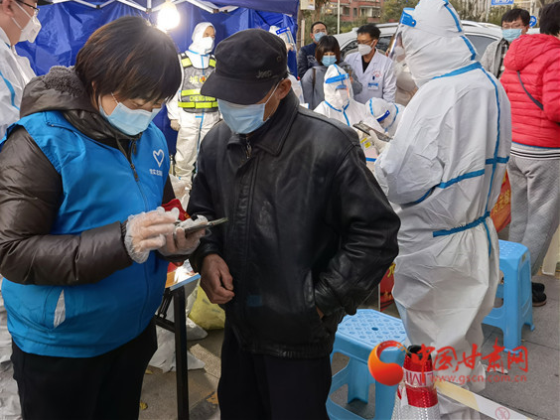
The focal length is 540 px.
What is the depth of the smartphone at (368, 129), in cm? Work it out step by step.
Edge pixels: (354, 123), (388, 142)
True span parallel to the image plane ≈ 15.0 cm
Span in the image = √((388 − 354)² + (142 − 123)²) = 39 px
Distance from the camera = focal length × true span ÷ span in the image = 540 × 15.0 ÷ 39 = 207.7 cm
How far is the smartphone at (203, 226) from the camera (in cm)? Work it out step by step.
Edge pixels: (179, 227), (227, 219)
True span parallel to the image plane ≈ 10.4 cm
Span in the image = √((227 − 179)² + (227 − 219)²) = 49 px
Distance from the camera = focal length × true span ÷ span in the image = 540 × 10.4 ÷ 49 = 114.6 cm
